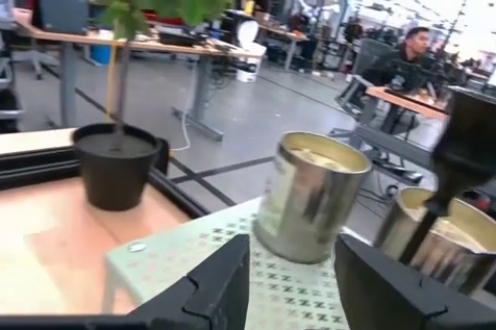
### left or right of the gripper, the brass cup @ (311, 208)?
right

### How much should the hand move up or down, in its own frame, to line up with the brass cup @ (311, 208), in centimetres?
down 4.6

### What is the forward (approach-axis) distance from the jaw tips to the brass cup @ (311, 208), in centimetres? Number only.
13.7

